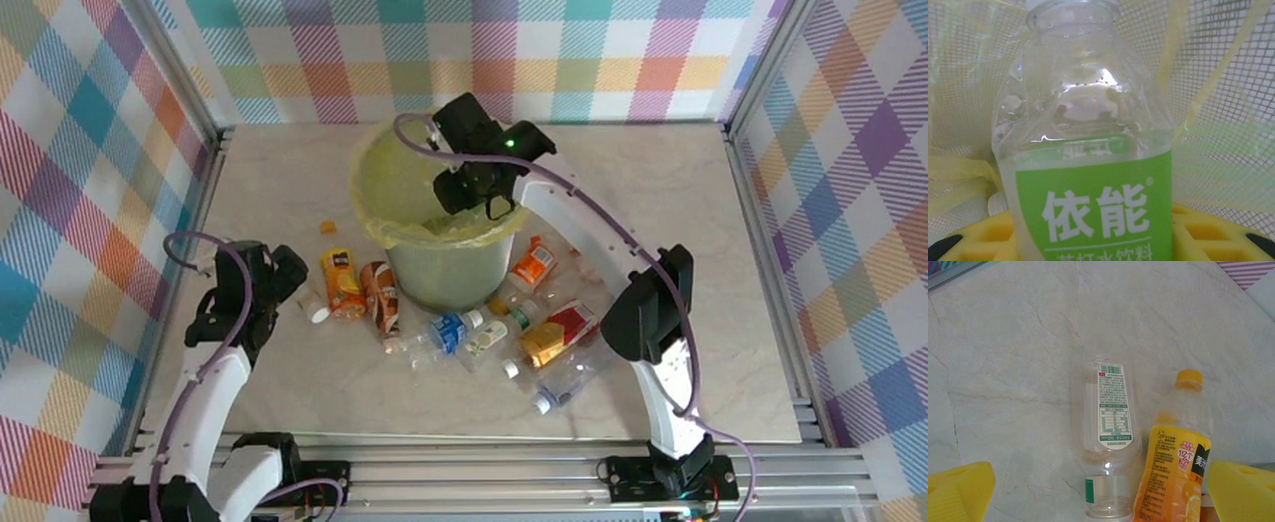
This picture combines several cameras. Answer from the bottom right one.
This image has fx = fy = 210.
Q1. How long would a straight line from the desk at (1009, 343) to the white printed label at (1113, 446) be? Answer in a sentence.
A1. From the desk at (1009, 343) to the white printed label at (1113, 446) it is 15.6cm.

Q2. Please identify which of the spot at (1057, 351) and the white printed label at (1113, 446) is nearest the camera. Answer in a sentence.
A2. Comparing how far the spot at (1057, 351) and the white printed label at (1113, 446) are from the camera, the nearer is the white printed label at (1113, 446).

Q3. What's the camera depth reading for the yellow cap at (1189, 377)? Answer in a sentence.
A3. The yellow cap at (1189, 377) lies at roughly 24.8cm from the camera.

